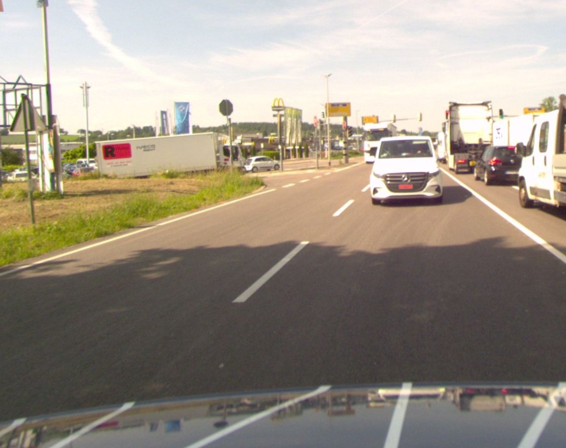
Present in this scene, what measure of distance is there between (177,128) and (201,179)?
31.2m

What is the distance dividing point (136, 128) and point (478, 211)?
48164 millimetres

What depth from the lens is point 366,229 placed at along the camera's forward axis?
376 inches

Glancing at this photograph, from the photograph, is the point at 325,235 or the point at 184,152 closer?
the point at 325,235

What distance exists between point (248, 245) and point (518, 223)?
532cm

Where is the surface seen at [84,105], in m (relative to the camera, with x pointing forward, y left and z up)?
(66.21, 23.99, 15.41)

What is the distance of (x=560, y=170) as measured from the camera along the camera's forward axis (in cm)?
708

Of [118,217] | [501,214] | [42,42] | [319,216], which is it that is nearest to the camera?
[501,214]

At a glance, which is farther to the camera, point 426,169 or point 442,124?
point 442,124

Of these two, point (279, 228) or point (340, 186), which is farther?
point (340, 186)

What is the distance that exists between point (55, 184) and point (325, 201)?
11015mm

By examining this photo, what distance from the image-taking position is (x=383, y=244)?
26.0 ft

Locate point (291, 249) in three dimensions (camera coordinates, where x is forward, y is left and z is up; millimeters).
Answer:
(8327, -234, -417)

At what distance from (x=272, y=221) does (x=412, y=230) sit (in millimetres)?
3759

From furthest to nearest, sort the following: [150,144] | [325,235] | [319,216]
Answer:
[150,144] > [319,216] > [325,235]

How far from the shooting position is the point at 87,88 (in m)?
66.0

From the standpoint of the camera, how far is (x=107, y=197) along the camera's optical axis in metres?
20.5

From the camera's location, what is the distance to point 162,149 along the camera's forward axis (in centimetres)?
3450

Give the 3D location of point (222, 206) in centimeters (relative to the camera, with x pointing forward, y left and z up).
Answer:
(1546, 167, 59)

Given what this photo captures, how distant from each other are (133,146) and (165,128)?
115ft

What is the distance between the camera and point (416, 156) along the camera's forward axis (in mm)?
12929

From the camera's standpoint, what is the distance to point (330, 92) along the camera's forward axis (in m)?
43.7

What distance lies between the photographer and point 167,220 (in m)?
13.1
